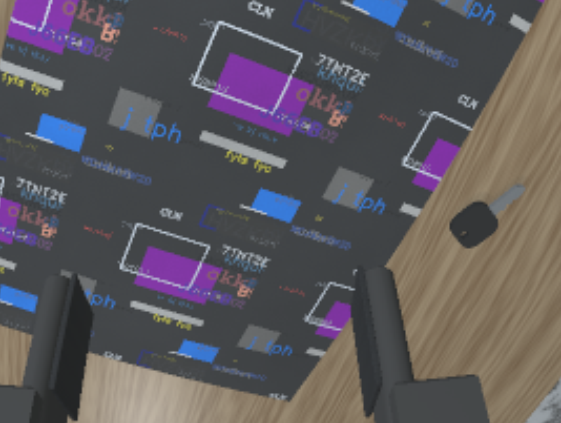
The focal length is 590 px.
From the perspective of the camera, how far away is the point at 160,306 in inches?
9.18

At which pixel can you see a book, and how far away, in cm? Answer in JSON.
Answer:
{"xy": [240, 57], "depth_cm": 18.1}

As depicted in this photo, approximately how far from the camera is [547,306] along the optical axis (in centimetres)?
31.4

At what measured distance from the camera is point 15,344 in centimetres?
28.6

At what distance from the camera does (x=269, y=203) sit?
21.2 centimetres

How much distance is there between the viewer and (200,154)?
198 millimetres

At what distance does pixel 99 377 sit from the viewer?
0.304 meters

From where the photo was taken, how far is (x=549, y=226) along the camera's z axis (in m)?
0.281

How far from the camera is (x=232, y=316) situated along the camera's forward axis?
0.240m

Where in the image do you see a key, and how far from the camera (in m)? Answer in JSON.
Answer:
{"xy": [482, 217], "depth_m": 0.268}
